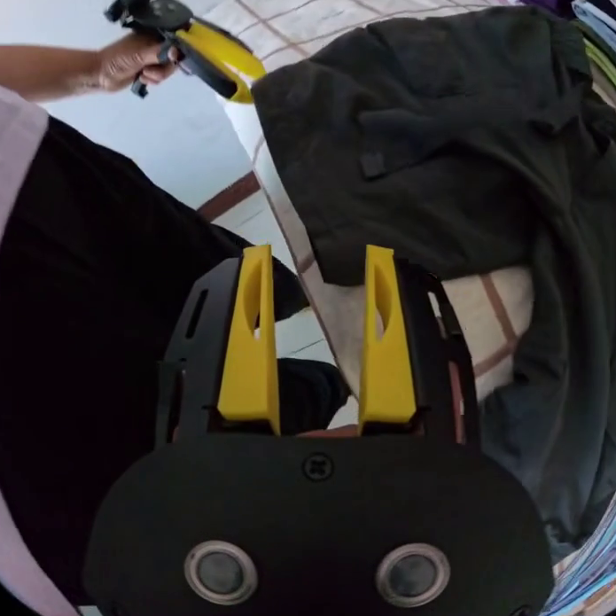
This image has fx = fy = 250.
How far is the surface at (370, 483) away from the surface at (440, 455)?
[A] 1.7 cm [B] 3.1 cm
[A] 1.7 cm

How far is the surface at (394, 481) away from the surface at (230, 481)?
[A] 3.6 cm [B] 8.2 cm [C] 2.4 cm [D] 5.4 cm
[A] 3.6 cm

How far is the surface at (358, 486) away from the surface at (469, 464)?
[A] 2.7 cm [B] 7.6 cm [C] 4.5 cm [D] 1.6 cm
[A] 2.7 cm

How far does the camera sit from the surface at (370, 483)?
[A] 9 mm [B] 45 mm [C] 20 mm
[B] 45 mm

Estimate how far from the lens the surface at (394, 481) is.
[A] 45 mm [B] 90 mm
[A] 45 mm

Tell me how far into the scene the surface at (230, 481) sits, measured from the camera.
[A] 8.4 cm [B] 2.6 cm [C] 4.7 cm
[C] 4.7 cm

